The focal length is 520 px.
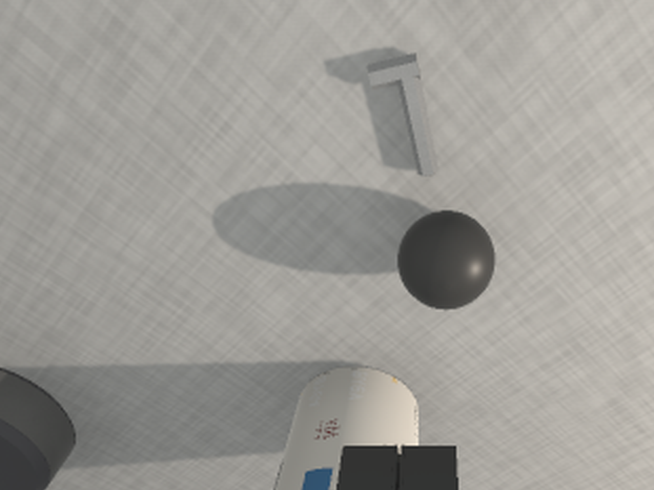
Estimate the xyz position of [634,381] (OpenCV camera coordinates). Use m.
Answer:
(0.162, 0.071, 0.244)

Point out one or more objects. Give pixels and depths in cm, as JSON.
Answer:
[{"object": "hex key", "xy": [411, 104], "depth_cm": 20.0}, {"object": "ball", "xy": [446, 259], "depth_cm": 19.1}]

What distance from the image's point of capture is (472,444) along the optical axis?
28.3 cm

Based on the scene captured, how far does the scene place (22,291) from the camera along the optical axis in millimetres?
279

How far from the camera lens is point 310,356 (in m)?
0.270

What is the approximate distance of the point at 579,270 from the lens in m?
0.223

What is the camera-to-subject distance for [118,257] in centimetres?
26.1

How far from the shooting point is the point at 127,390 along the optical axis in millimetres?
301

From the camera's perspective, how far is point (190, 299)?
0.871 ft

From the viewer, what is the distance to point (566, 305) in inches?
9.14
